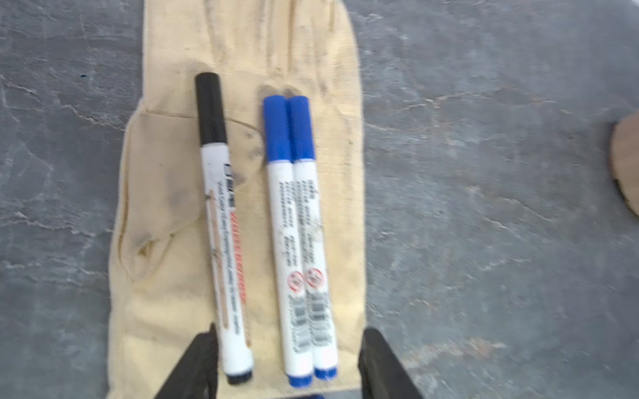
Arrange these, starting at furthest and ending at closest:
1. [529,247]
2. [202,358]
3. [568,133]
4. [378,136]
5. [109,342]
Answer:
1. [568,133]
2. [529,247]
3. [378,136]
4. [109,342]
5. [202,358]

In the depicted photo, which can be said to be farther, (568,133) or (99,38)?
(568,133)

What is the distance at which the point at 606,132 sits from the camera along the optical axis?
0.370 meters

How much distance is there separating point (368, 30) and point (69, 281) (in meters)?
0.230

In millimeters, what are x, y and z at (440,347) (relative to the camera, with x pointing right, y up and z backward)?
(75, -87, -235)

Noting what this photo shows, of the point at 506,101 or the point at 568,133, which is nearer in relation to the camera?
the point at 506,101

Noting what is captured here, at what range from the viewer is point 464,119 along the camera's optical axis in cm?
27.4

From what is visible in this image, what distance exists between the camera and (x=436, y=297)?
239 mm

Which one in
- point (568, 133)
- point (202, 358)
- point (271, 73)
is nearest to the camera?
point (202, 358)

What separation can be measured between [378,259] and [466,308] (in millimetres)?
77

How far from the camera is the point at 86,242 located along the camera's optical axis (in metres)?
0.145

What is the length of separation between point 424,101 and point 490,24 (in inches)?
4.66

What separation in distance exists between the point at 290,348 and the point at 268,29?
16.2 centimetres

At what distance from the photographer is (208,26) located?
0.169 metres

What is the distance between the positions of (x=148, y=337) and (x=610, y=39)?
1.744 ft

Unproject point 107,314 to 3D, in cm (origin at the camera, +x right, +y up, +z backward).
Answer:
(-9.6, -4.8, -14.7)

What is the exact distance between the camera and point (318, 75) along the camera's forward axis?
7.82 inches

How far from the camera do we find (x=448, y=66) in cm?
27.3

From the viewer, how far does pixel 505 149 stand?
29.2 cm

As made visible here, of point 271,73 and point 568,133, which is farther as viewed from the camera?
point 568,133

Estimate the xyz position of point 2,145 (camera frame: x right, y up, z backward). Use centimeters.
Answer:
(-14.1, 2.2, -13.1)

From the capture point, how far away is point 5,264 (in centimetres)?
13.0

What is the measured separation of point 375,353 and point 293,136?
116 millimetres
